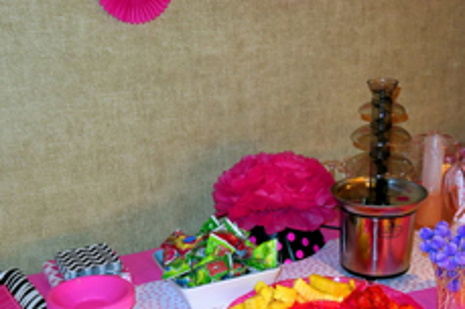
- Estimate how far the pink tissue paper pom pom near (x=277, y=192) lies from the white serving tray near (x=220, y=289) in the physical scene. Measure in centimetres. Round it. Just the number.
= 29
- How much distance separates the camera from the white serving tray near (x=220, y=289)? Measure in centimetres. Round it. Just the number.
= 159
